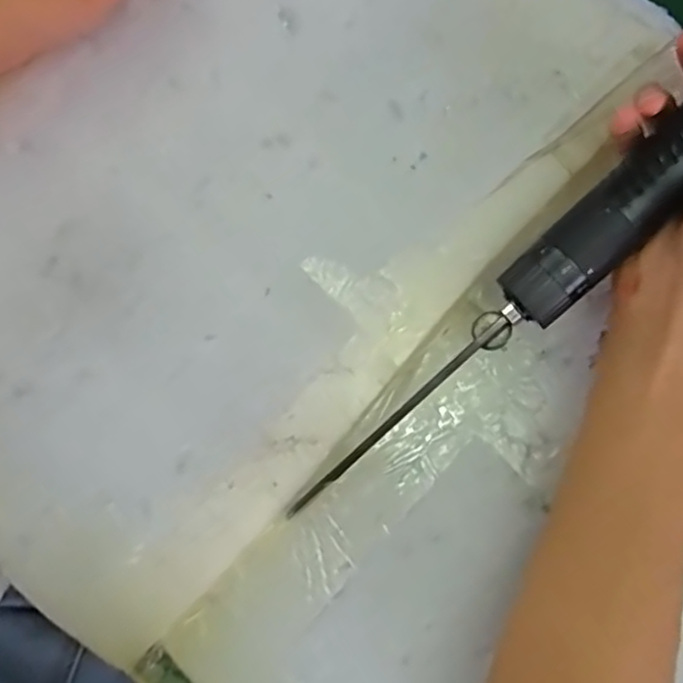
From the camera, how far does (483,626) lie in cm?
32.6

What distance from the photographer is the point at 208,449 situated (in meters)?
0.338

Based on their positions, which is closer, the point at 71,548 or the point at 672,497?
the point at 672,497

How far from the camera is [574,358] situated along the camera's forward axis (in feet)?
1.117

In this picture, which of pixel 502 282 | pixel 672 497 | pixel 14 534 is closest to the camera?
pixel 672 497

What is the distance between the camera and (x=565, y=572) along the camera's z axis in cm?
28.2

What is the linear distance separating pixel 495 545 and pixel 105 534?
19.4 cm

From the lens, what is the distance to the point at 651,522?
26.2 cm

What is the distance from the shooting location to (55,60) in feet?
1.218

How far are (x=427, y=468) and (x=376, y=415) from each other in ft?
0.124

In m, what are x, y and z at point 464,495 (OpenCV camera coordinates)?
(0.063, 0.078, 0.335)

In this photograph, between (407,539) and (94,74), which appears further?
(94,74)

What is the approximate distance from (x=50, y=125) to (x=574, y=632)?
370mm

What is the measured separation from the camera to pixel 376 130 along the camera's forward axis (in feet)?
1.185

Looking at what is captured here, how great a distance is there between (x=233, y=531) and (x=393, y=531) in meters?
0.079

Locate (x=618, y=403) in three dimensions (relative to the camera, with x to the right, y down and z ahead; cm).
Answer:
(12.4, 2.7, 28.2)

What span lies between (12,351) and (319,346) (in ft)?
0.534

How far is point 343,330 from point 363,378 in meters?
0.027

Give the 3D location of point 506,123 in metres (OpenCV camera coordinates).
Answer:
(0.094, -0.124, 0.350)

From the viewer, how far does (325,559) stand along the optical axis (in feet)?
1.101

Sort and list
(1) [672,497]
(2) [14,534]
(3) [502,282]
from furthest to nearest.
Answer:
1. (2) [14,534]
2. (3) [502,282]
3. (1) [672,497]

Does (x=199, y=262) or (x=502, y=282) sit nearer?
(x=502, y=282)

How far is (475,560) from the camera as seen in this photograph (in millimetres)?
330
